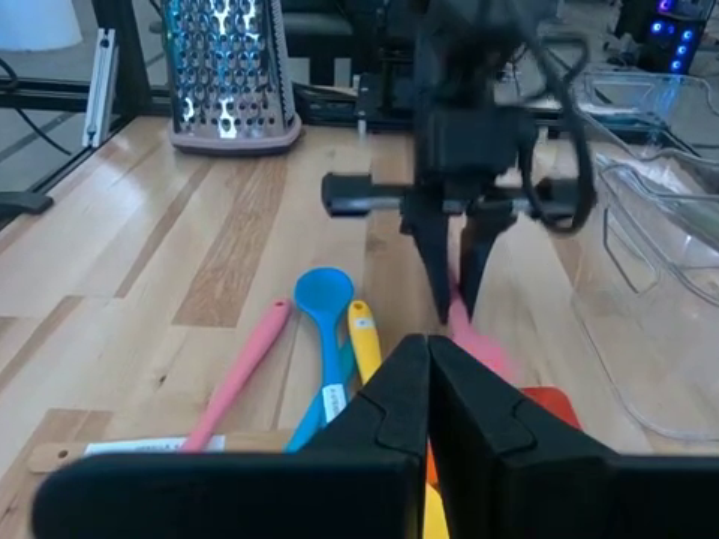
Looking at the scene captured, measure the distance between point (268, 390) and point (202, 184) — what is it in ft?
0.970

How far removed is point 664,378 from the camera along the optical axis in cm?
31.8

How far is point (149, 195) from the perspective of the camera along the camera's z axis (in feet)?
1.647

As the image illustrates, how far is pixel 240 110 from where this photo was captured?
57.3cm

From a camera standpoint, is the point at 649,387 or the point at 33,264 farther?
the point at 33,264

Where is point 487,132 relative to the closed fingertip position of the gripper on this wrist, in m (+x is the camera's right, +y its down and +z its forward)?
(0.056, -0.096, 0.160)

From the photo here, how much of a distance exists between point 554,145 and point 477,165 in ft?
1.427

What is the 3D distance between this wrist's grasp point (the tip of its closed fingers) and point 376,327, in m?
0.244

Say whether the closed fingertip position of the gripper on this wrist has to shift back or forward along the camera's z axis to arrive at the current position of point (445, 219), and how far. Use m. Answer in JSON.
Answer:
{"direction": "forward", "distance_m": 0.207}

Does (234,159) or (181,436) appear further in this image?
(234,159)

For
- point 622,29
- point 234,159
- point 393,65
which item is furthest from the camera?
point 622,29

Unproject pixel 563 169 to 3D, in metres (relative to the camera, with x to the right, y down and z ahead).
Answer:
(0.251, -0.122, 0.585)

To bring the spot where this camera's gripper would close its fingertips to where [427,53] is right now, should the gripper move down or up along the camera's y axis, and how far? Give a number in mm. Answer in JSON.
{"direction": "up", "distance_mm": 154}

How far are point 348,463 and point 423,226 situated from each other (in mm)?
287

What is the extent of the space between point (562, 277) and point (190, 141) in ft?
1.415

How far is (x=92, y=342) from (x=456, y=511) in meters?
0.323

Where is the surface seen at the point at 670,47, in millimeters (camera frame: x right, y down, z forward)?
(2457, -1759, 3712)

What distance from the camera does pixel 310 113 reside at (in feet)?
2.221

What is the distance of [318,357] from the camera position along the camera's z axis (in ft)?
1.074

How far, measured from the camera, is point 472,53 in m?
0.276

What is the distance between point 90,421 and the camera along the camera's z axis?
0.930 ft

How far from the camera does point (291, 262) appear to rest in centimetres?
41.3

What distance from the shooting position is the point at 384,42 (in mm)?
605

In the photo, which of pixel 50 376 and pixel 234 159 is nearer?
pixel 50 376

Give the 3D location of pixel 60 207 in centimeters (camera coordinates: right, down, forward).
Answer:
(-28.5, -5.9, 47.7)

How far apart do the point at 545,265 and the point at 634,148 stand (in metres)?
0.346

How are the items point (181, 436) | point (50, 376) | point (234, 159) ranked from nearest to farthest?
point (181, 436) → point (50, 376) → point (234, 159)
